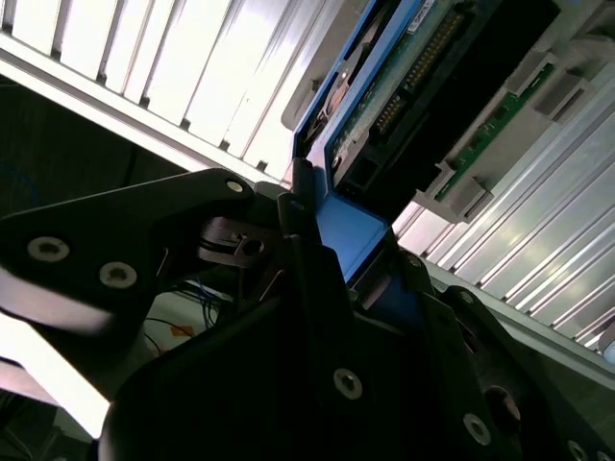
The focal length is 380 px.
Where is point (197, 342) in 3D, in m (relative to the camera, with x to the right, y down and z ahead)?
(-0.020, 0.020, 0.068)

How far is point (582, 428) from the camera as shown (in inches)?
3.45

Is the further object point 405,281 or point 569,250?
point 569,250

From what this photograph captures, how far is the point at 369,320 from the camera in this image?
9.4cm

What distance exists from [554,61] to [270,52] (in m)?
0.221

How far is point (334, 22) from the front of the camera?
29.7 centimetres

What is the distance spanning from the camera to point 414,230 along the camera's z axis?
397mm

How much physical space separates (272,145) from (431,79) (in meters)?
0.258

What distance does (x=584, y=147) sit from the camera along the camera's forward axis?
1.132 ft

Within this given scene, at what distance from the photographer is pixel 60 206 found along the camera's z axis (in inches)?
3.01

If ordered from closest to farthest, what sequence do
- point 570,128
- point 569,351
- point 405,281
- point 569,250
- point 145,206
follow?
point 145,206 → point 405,281 → point 570,128 → point 569,250 → point 569,351

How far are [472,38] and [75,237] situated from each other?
111 mm

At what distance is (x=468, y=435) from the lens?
67 mm

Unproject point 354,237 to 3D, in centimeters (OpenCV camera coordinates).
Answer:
(1.6, 0.3, 13.3)

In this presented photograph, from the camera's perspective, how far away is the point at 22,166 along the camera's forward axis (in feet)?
4.205

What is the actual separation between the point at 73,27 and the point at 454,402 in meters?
0.383

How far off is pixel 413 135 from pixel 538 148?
0.294 meters

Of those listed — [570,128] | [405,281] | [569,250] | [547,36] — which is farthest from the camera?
[569,250]

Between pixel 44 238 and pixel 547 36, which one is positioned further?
pixel 547 36

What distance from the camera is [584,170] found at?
0.356 m

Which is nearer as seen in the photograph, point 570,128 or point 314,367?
point 314,367

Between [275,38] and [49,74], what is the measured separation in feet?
0.674

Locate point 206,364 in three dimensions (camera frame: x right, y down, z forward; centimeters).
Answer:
(-1.7, 2.3, 6.5)
